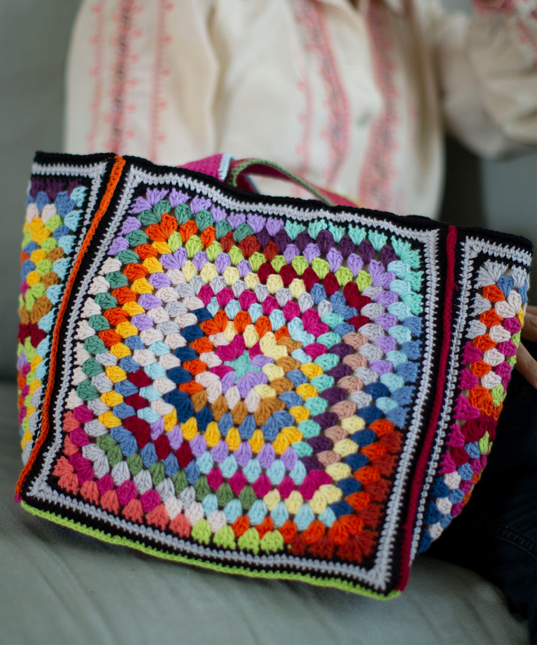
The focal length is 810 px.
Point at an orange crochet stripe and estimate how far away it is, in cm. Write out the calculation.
Pixel: (61, 313)
Edge pixels: (17, 493), (115, 158)
Size in the image = √((115 - 17)² + (493 - 158)²) = 349 px
True size ≈ 29.3 cm
Depth = focal length × true size / size in the image = 810 × 29.3 / 349 = 68.0 cm
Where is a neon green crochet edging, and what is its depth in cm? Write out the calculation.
Pixel: (206, 565)
Edge pixels: (21, 503), (400, 593)
Size in the image = √((400 - 21)² + (593 - 503)²) = 390 px
True size ≈ 31.5 cm
Depth = focal length × true size / size in the image = 810 × 31.5 / 390 = 65.4 cm
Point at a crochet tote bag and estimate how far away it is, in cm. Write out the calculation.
Pixel: (256, 369)
Edge pixels: (20, 315), (496, 424)
Size in the image = √((496 - 20)² + (424 - 315)²) = 488 px
True size ≈ 40.3 cm
Depth = focal length × true size / size in the image = 810 × 40.3 / 488 = 66.9 cm
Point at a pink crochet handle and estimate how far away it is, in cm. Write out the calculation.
Pixel: (263, 169)
Edge pixels: (185, 163), (355, 203)
Size in the image = √((355 - 185)² + (203 - 163)²) = 175 px
True size ≈ 16.4 cm
Depth = focal length × true size / size in the image = 810 × 16.4 / 175 = 75.9 cm
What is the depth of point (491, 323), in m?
0.666
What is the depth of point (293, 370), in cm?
66.7
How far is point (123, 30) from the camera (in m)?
0.929
